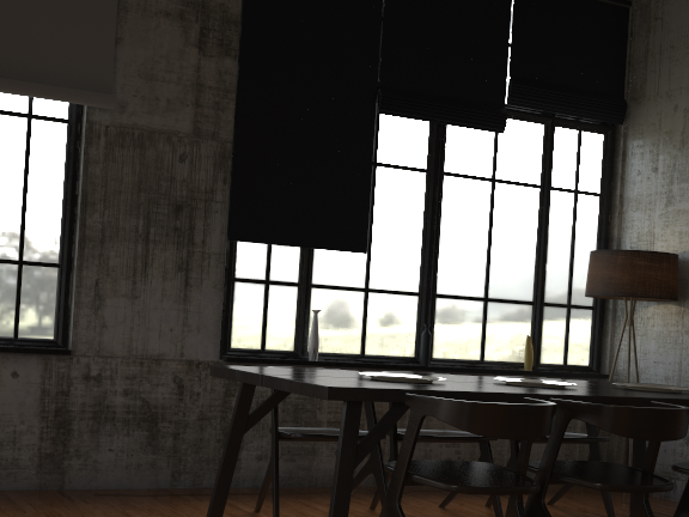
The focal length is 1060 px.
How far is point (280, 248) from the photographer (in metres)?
8.35

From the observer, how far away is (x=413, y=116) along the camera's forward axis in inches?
348

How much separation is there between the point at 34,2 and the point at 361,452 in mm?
4053

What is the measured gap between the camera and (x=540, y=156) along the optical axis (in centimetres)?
958

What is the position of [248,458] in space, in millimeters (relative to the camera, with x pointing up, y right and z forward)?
(-1542, -741, 8063)

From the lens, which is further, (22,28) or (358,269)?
(358,269)

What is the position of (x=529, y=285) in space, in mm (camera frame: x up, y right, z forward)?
(-243, 1630, 9499)

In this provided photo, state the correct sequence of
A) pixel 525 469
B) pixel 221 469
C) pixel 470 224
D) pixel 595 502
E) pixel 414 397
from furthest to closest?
pixel 470 224, pixel 595 502, pixel 221 469, pixel 525 469, pixel 414 397

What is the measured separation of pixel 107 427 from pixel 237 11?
10.7ft

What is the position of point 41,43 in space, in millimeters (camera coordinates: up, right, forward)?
(1493, -2111, 7360)

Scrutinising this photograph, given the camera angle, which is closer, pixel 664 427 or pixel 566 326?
pixel 664 427

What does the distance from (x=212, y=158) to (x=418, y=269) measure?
2.06 meters

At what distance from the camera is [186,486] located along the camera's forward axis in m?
7.82

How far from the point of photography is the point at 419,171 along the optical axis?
8.97m

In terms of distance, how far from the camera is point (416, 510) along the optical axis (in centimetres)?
761

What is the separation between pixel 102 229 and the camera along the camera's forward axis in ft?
24.8

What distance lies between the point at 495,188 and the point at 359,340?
1867 mm

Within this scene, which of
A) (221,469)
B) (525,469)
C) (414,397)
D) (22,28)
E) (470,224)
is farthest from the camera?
(470,224)

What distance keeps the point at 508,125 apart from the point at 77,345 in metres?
4.26

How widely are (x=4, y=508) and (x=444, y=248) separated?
426 cm

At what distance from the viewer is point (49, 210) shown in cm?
749

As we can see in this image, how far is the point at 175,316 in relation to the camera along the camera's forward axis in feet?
25.6

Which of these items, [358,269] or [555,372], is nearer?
[358,269]
